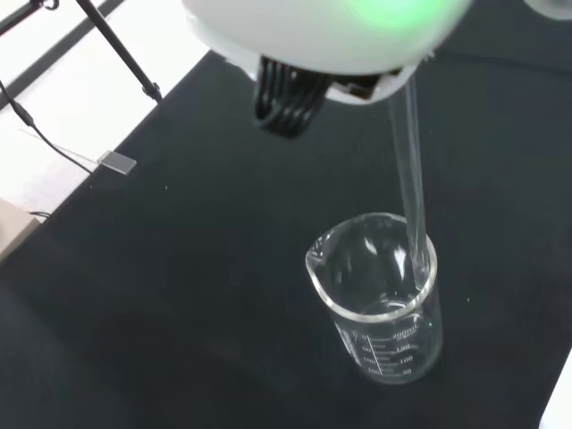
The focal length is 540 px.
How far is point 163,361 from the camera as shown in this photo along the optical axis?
0.42 m

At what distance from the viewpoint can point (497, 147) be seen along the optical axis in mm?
459

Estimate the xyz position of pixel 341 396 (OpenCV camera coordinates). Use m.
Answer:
(0.036, 0.121, 0.367)

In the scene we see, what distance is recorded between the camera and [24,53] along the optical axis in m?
2.16

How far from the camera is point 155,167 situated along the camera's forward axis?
1.847ft

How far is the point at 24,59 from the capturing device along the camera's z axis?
2.13m

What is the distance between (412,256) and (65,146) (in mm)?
1689

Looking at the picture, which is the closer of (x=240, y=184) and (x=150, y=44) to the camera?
(x=240, y=184)

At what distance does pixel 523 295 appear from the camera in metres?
0.38

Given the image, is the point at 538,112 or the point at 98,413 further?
the point at 538,112

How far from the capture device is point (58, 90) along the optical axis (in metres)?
2.00

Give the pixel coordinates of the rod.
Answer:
(408, 192)

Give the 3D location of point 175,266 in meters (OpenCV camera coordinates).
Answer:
(-0.098, 0.045, 0.474)

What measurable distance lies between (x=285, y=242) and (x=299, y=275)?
0.04 m

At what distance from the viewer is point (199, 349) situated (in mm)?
418

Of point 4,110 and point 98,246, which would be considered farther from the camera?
point 4,110

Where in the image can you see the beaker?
(385, 298)

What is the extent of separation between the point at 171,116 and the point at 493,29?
1.149ft

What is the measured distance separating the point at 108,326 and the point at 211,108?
263 millimetres
